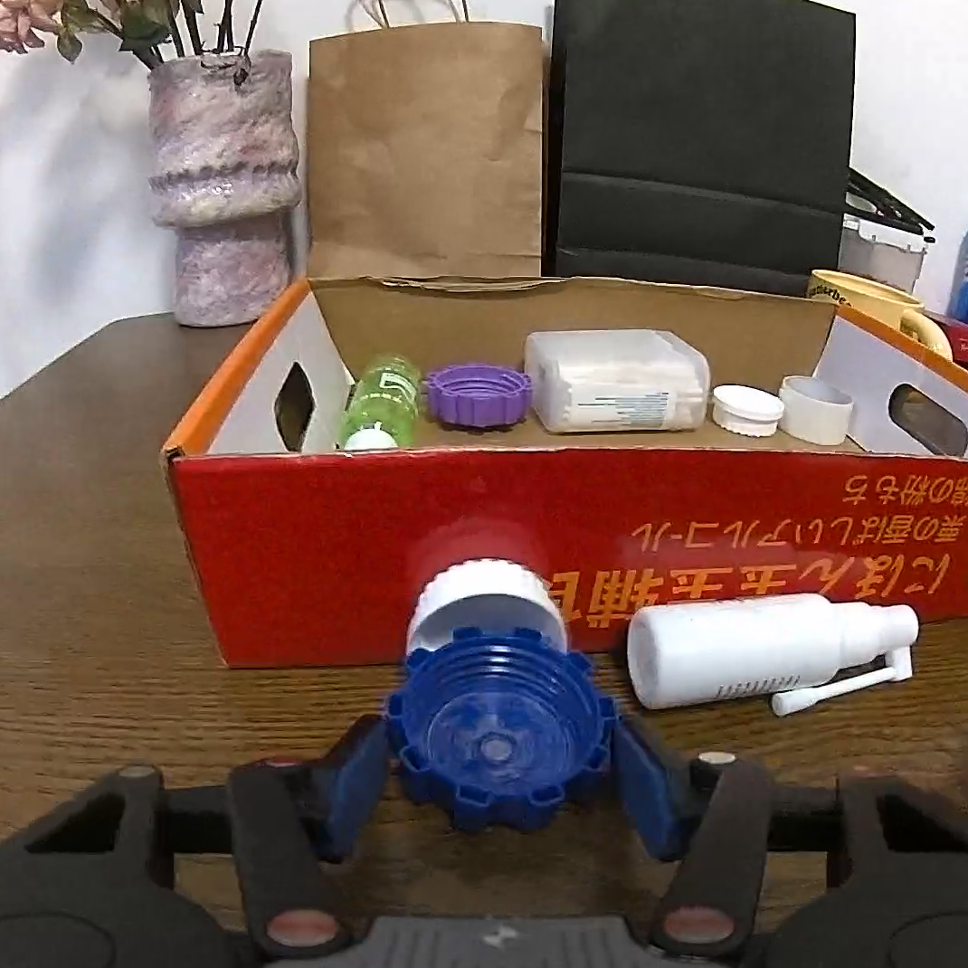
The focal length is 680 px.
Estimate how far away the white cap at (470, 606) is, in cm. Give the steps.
Real span ≈ 3.5 cm
Edge pixels: (415, 608), (555, 605)
Span in pixels = sqrt((555 - 415)^2 + (608 - 605)^2) = 140 px
Distance from the camera = focal length * real span / span in pixels = 680 * 3.5 / 140 = 17.0 cm
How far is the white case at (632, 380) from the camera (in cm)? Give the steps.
Real span ≈ 9.1 cm
Edge pixels: (531, 383), (710, 378)
Span in pixels = sqrt((710 - 531)^2 + (383 - 378)^2) = 179 px
Distance from the camera = focal length * real span / span in pixels = 680 * 9.1 / 179 = 34.6 cm
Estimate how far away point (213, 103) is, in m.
0.396
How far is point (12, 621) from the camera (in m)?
0.200
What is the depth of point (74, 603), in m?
0.212
